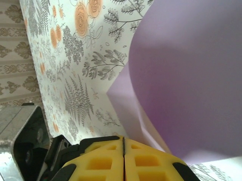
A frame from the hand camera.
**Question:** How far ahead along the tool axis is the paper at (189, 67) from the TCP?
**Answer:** roughly 0.022 metres

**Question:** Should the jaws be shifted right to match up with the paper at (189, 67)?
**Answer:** yes

